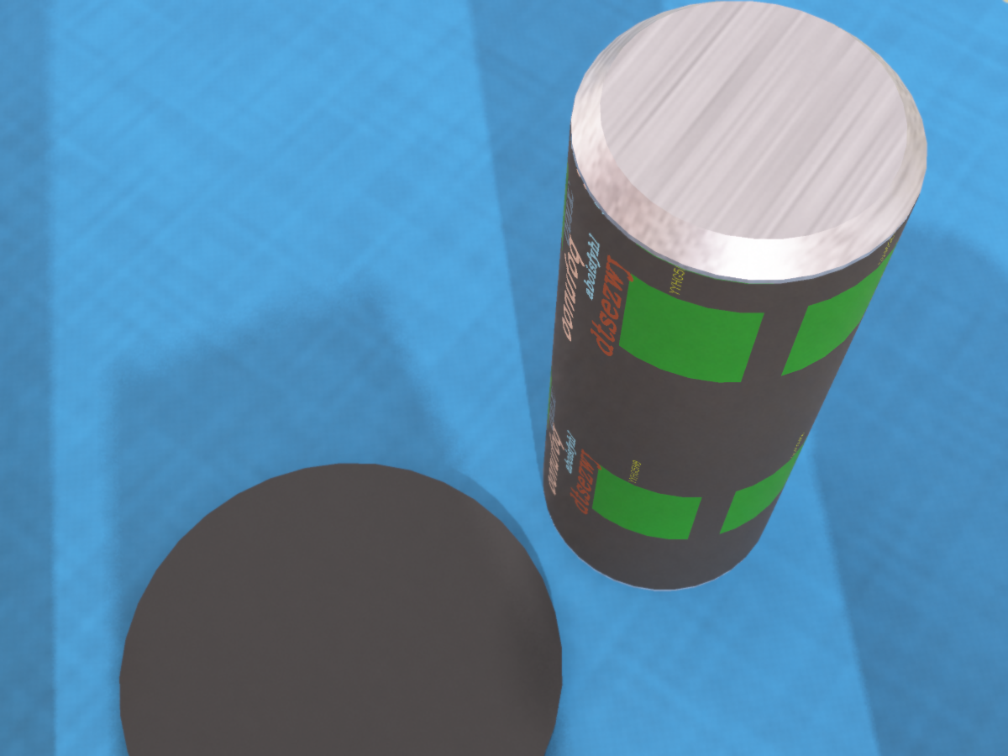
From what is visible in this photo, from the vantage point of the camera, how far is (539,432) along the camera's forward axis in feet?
1.048

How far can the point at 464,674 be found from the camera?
0.940 feet

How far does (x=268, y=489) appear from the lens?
30.7cm

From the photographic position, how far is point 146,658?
0.288 meters

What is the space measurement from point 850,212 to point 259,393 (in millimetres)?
177

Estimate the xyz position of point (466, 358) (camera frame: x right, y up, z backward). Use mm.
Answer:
(-9, 5, -329)

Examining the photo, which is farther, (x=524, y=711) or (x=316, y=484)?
(x=316, y=484)

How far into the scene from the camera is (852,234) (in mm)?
186

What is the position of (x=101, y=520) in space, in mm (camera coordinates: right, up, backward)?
(-93, -33, -307)

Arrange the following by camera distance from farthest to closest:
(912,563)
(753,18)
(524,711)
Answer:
(912,563), (524,711), (753,18)

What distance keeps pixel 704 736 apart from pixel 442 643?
0.060m

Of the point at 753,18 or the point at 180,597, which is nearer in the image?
the point at 753,18

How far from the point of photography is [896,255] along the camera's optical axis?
0.345m

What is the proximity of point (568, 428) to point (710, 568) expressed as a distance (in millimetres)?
54

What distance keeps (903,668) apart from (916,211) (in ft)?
0.411

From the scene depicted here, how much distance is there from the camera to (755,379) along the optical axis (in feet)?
0.693

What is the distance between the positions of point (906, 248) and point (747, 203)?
0.572 ft

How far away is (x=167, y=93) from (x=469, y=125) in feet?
0.279

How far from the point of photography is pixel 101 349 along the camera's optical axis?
330mm

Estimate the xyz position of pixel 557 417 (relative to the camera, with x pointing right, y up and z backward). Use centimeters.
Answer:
(1.1, -0.8, -26.3)

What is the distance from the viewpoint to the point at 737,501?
0.257 m

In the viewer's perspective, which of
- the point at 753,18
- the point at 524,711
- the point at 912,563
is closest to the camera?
the point at 753,18
